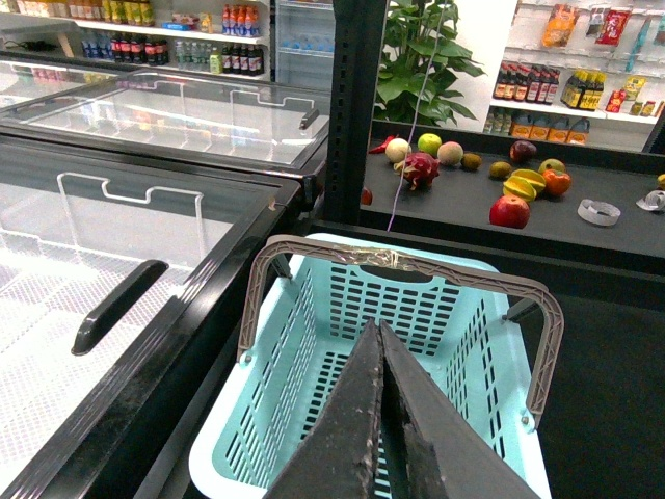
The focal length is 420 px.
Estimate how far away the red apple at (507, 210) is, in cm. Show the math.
Actual size ≈ 9.3 cm
Edges: (491, 208), (529, 213)
Apparent size = sqrt((529 - 491)^2 + (213 - 208)^2) = 38 px
Depth = focal length * actual size / apparent size = 420 * 9.3 / 38 = 102.8 cm
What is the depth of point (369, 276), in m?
0.634
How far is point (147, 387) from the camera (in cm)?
42.3
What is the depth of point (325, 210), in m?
0.911
